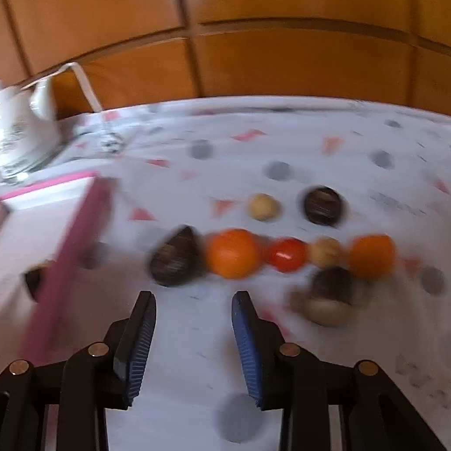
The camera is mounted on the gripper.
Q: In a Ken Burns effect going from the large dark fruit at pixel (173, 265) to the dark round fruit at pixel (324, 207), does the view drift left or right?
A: Right.
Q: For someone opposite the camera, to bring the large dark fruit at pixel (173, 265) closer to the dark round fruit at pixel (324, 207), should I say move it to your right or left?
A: Left.
